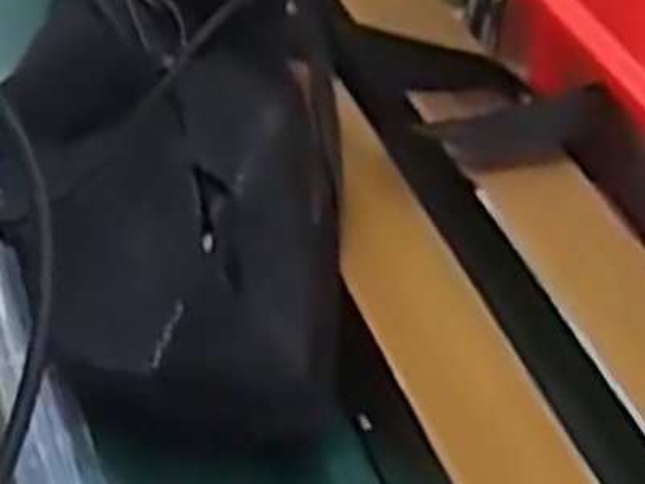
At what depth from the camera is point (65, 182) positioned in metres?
0.509

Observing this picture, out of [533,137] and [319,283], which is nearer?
[319,283]

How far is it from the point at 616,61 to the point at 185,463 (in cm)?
26.8

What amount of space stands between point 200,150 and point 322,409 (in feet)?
0.377

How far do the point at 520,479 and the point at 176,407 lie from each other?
0.135 m

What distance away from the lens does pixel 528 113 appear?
586mm

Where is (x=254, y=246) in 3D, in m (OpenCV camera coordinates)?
(-0.027, 0.002, 0.501)

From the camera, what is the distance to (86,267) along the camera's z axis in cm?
50.1

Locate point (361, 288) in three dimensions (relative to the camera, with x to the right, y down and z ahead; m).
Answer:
(0.015, 0.019, 0.514)

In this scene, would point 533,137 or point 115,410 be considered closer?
point 115,410

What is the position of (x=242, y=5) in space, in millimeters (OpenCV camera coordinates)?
(-35, -101, 545)

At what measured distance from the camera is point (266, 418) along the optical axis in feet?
1.666

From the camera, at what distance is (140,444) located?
50.6 cm

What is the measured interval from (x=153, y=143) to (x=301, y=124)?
0.231ft

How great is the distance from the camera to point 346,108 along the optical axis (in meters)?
0.558

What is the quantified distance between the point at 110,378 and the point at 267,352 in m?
0.066

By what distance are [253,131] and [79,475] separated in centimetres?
15.8

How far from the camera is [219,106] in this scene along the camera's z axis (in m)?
0.512

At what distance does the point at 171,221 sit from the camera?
503mm

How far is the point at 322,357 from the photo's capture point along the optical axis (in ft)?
1.678

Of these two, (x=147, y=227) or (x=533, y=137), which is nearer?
(x=147, y=227)
